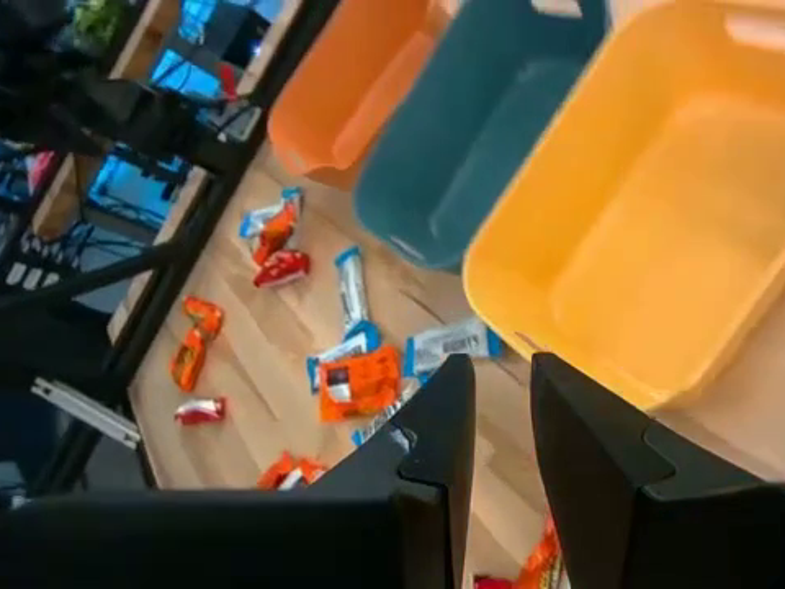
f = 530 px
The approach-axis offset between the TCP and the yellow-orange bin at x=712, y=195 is 21cm.
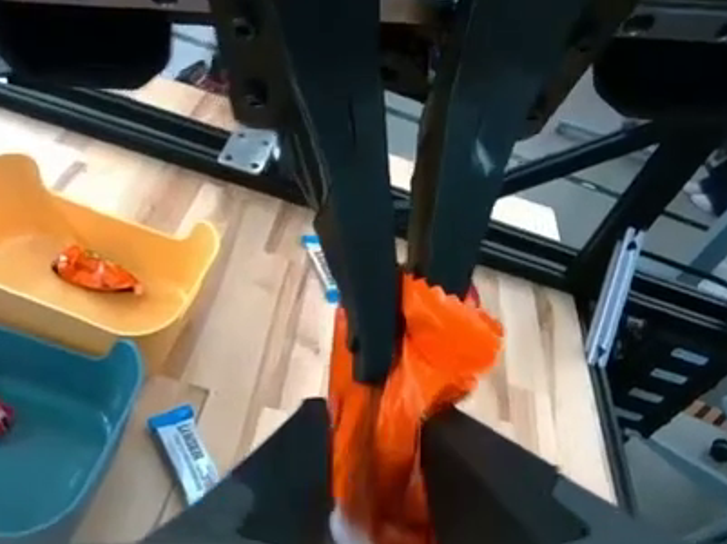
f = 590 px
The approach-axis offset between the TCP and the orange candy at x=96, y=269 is 38cm.
